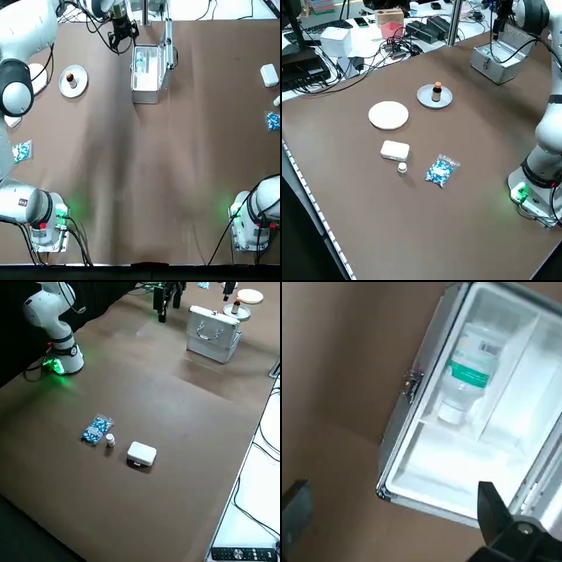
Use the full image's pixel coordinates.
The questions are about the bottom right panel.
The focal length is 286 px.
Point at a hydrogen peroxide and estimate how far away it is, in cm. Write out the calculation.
Location: (468, 370)
Endpoints: (448, 421), (488, 329)
Apparent span = sqrt((488 - 448)^2 + (421 - 329)^2) = 100 px
Real span ≈ 9.6 cm
Depth = focal length * real span / apparent span = 286 * 9.6 / 100 = 27.5 cm
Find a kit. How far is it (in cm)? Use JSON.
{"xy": [505, 412], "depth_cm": 32.6}
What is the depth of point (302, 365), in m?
0.38
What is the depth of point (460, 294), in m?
0.26
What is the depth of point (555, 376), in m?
0.32
